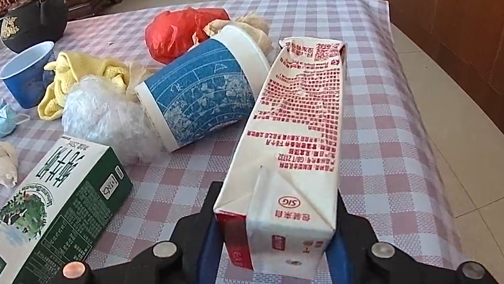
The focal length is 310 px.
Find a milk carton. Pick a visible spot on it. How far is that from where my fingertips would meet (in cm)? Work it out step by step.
Where the fingertips would meet: at (273, 196), depth: about 12.9 cm
Milk carton: at (293, 141), depth: about 11.4 cm
Forward = object depth - fingertip depth = 11.4 - 12.9 = -1.5 cm
Right of the fingertips: about 0.7 cm
Down from the fingertips: about -2.5 cm
Total distance = sqrt(forward^2 + right^2 + down^2) = sqrt((-1.5)^2 + 0.7^2 + (-2.5)^2) = 3.0 cm
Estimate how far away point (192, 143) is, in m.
0.23
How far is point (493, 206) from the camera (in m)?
0.62
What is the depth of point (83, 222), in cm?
14.7
